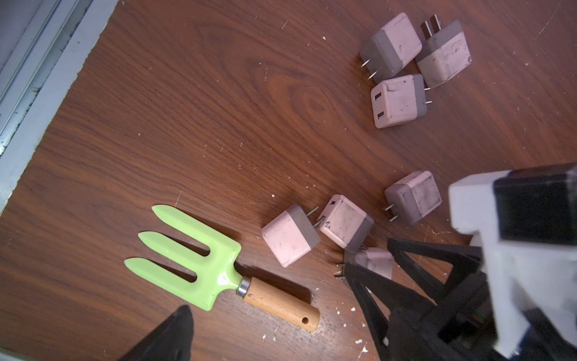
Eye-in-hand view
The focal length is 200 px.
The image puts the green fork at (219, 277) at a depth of 0.193 m.
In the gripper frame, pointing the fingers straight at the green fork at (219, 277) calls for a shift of 0.066 m left and 0.067 m down.
